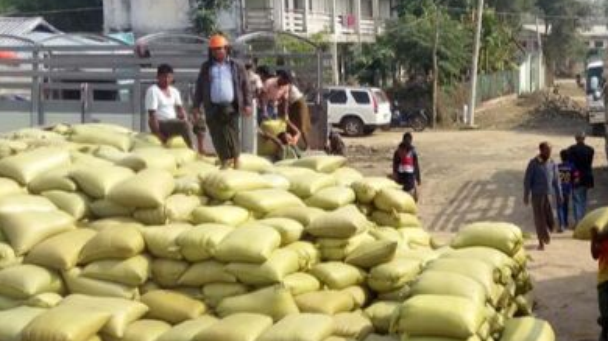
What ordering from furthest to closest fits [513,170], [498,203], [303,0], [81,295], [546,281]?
[303,0] > [513,170] > [498,203] > [546,281] > [81,295]

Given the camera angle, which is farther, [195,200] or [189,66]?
[189,66]

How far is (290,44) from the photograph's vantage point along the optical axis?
92.4 ft

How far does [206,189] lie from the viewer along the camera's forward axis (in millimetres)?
7649

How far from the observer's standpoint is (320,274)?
6977 mm

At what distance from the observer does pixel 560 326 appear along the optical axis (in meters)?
8.40

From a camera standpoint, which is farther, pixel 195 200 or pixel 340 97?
pixel 340 97

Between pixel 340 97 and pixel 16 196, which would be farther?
pixel 340 97

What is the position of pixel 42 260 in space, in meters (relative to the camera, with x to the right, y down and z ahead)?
(-1.64, 0.57, 6.83)

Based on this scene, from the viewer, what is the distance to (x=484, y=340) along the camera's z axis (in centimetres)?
606

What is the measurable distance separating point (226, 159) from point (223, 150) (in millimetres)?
87

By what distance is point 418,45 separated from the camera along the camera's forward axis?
3162 centimetres

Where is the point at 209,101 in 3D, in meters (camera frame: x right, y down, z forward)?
(-0.80, -0.58, 9.15)

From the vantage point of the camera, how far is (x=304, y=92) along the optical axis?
15.6 m

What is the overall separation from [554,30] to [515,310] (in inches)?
1948

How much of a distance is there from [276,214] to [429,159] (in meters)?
13.6

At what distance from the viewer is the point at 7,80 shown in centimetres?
1318

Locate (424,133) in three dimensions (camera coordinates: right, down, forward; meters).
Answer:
(3.22, -1.00, 28.33)

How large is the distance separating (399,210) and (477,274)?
1812 millimetres

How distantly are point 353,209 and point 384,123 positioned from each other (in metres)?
20.3

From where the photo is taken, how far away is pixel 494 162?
19.5 metres

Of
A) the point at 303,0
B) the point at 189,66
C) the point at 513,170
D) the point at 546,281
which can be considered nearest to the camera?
the point at 546,281

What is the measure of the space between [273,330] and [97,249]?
137 centimetres
